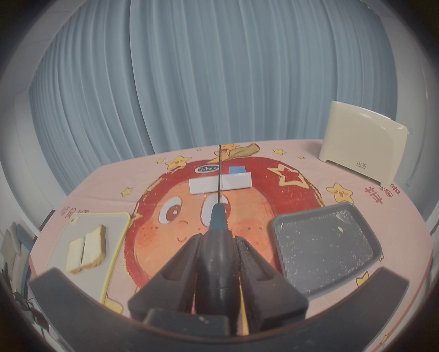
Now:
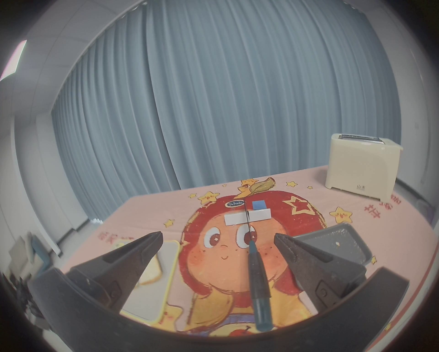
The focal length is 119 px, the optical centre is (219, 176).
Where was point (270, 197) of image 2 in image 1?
[252, 164]
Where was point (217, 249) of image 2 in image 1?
[174, 226]
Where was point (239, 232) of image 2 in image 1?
[207, 203]
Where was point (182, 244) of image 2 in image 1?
[133, 217]
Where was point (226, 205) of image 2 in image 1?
[196, 170]
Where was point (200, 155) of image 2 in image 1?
[179, 122]
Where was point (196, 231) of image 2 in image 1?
[153, 201]
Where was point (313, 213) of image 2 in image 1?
[307, 186]
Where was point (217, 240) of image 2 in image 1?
[175, 213]
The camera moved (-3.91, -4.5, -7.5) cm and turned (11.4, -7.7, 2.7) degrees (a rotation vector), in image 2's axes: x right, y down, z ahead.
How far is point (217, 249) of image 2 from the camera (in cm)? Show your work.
Match in image 1: (174, 226)
Lens distortion: too large to triangulate
Depth by eye ~ 23.0 cm
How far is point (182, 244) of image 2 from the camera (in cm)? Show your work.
Match in image 1: (133, 217)
Lens distortion: too large to triangulate
Depth by eye ~ 25.9 cm
